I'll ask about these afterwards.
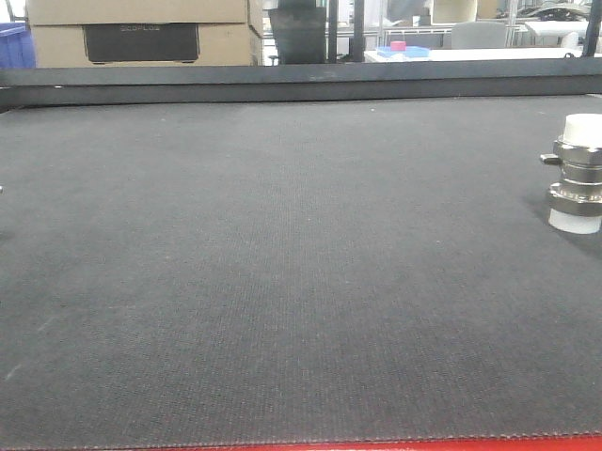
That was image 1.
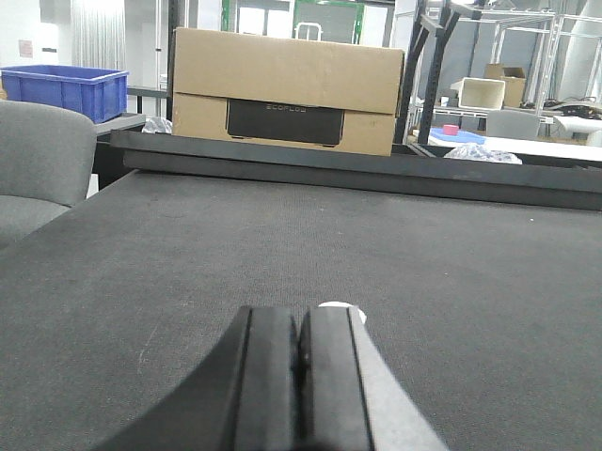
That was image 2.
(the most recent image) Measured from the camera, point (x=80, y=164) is 115.7 cm away.
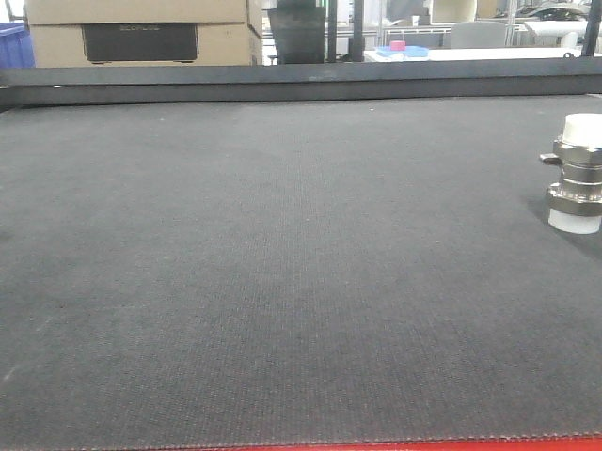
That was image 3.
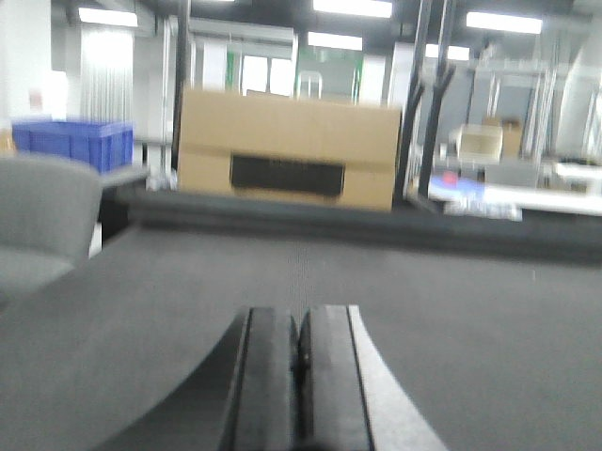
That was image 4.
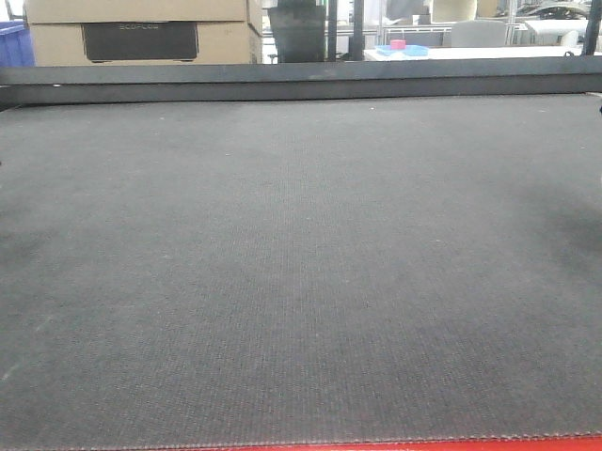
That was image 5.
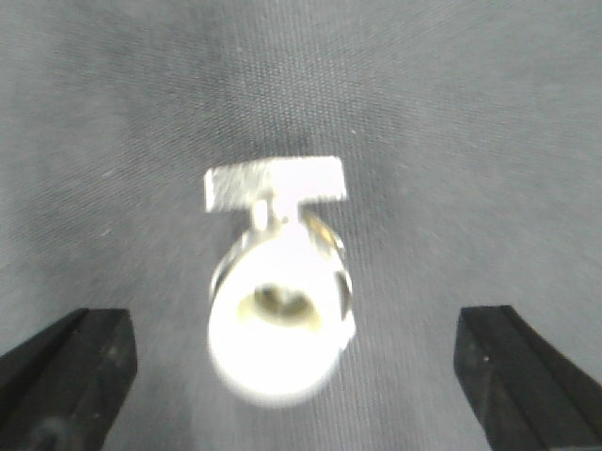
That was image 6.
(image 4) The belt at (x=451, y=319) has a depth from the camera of 63.2 cm.
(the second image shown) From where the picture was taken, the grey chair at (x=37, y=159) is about 116.8 cm away.
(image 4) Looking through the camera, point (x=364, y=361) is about 9.1 cm away.
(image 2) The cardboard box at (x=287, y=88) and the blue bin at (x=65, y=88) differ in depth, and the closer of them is the cardboard box.
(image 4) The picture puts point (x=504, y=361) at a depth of 53.2 cm.
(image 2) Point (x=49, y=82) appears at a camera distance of 146.2 cm.
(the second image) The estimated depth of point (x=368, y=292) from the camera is 53.0 cm.
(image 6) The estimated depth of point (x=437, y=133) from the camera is 21.0 cm.
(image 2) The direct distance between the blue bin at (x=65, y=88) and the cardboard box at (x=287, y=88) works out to 88.5 cm.
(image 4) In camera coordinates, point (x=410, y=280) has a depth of 77.2 cm.
